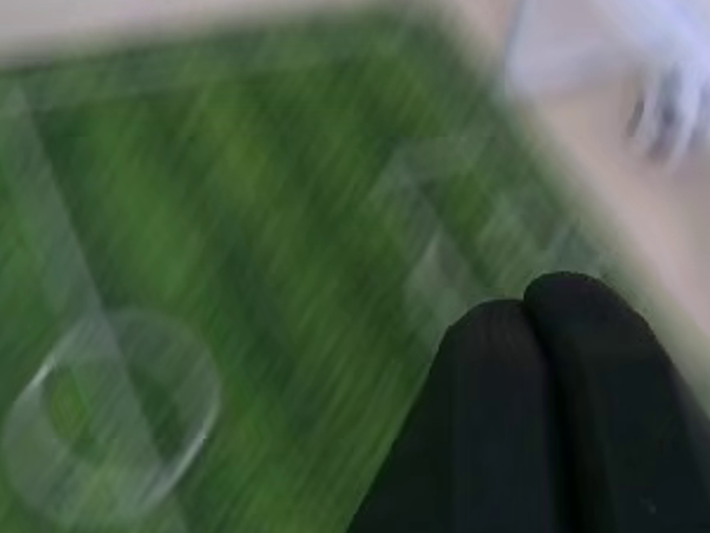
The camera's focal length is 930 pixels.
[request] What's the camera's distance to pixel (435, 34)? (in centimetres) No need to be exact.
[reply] 29
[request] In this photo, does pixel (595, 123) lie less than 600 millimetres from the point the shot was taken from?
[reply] yes
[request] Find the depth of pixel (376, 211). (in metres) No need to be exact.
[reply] 0.24
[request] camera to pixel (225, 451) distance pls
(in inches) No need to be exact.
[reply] 8
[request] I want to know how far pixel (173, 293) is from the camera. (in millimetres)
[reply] 221
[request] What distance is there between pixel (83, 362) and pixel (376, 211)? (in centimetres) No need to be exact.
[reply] 8
